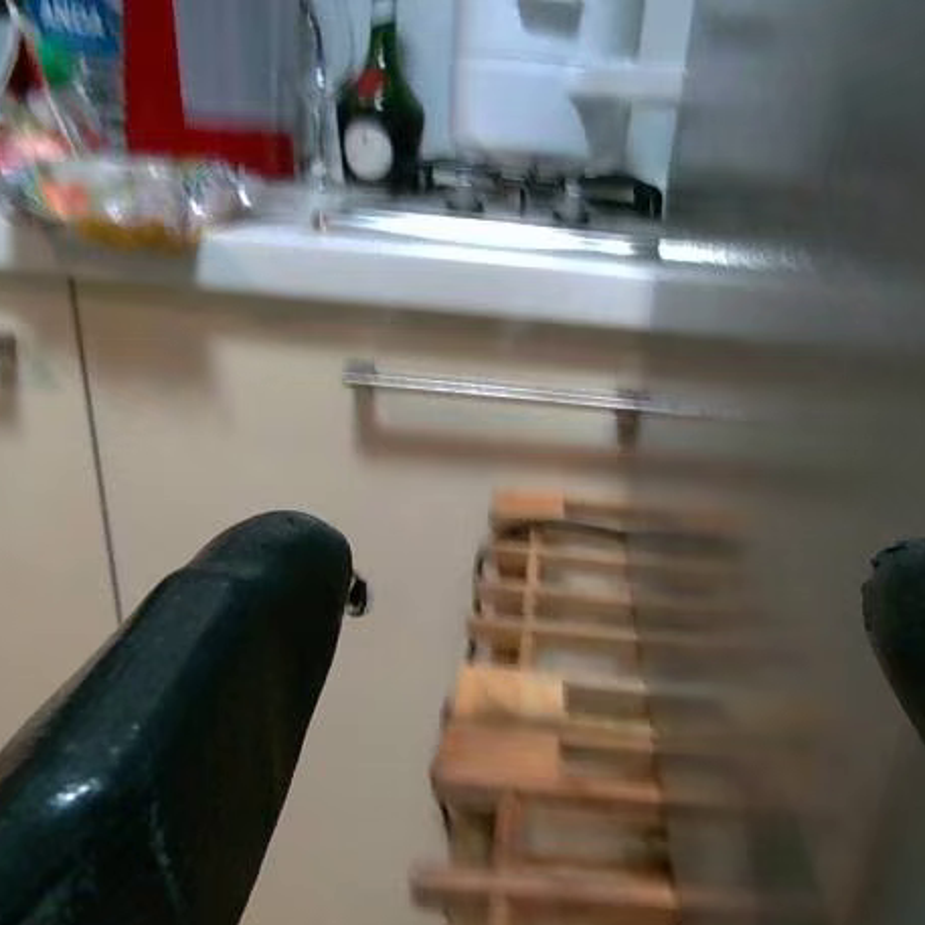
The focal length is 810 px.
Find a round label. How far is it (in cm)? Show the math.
Position in the image: (371, 152)
Edge pixels: (369, 120), (369, 181)
Span in pixels = 181 - 120 = 61 px
Real span ≈ 6.4 cm
Depth = focal length * real span / span in pixels = 810 * 6.4 / 61 = 85.0 cm
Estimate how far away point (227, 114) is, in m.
0.818
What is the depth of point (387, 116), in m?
0.893
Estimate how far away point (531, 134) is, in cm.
78.1
